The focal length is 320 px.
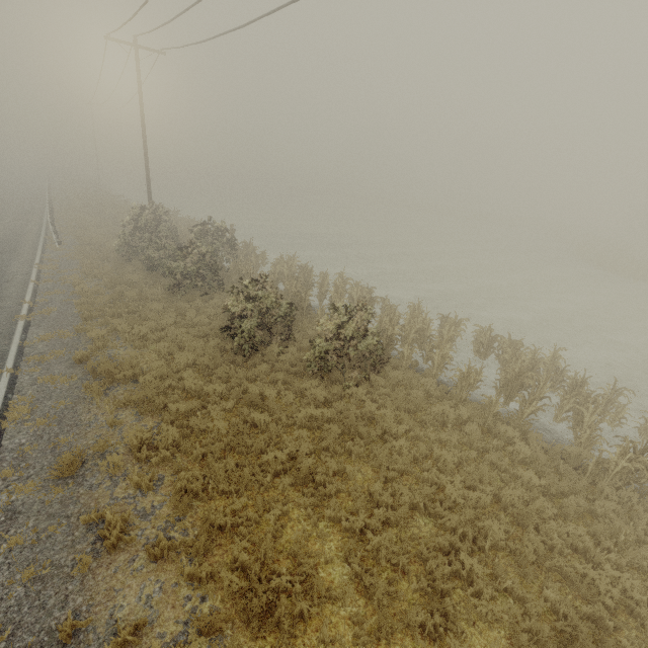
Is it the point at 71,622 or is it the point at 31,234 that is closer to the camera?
the point at 71,622

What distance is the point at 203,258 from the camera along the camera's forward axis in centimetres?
1702

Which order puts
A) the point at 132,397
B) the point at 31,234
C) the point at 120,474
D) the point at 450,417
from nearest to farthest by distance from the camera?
the point at 120,474, the point at 132,397, the point at 450,417, the point at 31,234

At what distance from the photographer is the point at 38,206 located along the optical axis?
114ft

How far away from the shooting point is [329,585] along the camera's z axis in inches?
233

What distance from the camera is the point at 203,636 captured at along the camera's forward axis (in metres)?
4.70

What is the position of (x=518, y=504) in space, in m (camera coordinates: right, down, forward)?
(4.55, 4.22, 7.56)

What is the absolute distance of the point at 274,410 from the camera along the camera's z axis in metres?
9.75

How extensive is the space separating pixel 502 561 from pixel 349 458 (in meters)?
3.87

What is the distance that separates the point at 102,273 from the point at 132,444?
545 inches

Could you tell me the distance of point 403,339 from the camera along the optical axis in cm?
1470

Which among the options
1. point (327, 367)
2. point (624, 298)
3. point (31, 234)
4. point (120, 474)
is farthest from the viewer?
point (624, 298)

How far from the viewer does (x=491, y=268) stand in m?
31.0

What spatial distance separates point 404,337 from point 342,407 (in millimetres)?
5258

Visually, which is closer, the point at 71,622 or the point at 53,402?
the point at 71,622

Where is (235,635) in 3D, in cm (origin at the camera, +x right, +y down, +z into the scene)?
(-143, 501, 521)

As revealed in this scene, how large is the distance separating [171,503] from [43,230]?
2926 cm

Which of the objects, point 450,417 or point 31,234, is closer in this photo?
point 450,417

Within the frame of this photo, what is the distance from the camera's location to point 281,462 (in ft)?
27.5

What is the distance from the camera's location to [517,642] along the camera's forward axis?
212 inches

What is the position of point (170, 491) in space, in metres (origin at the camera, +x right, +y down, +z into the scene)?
(-3.46, 3.78, 7.32)
